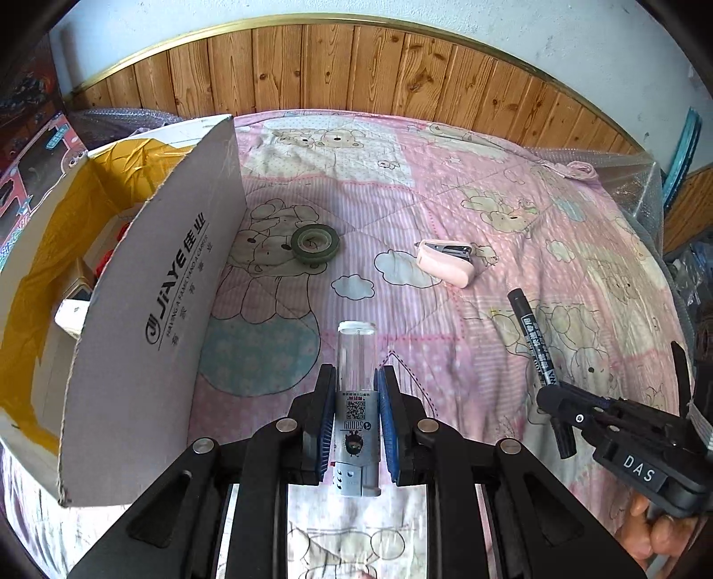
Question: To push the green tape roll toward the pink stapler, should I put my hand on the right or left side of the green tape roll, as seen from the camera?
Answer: left

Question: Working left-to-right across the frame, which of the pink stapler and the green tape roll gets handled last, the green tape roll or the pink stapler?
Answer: the pink stapler

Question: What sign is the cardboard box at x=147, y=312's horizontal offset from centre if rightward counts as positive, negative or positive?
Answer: negative

